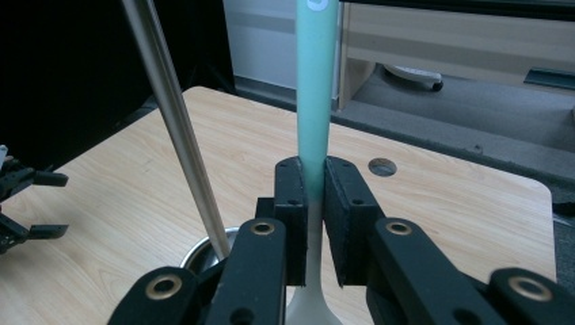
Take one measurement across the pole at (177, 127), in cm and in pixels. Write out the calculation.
Real span ≈ 1.7 cm
Opposite edges: (169, 131), (191, 123)
Span in the image = sqrt((191 - 169)^2 + (131 - 123)^2) = 23 px
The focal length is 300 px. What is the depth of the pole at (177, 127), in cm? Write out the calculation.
Depth = focal length * real span / span in the image = 300 * 1.7 / 23 = 22.2 cm
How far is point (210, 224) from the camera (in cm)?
30.7
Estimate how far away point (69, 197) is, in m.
0.517
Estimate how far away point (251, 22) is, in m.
1.696
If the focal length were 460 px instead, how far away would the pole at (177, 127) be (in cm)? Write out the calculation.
Depth = focal length * real span / span in the image = 460 * 1.7 / 23 = 34.0 cm
